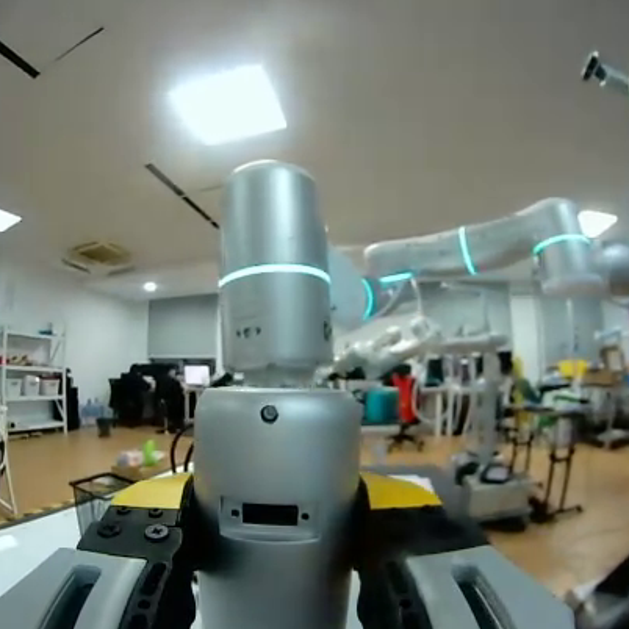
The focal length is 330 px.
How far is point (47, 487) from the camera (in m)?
2.04
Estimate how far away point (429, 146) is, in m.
2.04
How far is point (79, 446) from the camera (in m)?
3.42
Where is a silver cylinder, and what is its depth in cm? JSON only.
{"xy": [276, 266], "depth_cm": 25.7}
